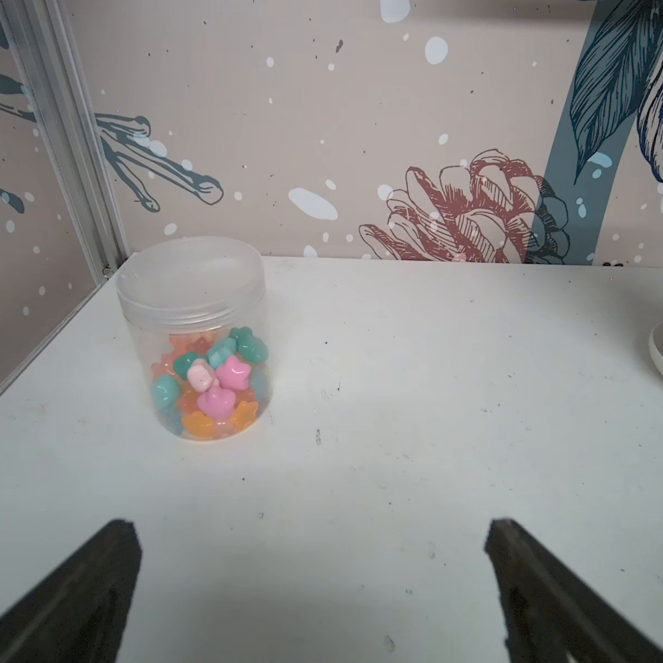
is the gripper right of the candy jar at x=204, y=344 Yes
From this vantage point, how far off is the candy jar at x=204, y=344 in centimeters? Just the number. 20.8
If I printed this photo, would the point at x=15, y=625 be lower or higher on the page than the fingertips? Lower
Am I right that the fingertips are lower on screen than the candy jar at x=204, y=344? Yes
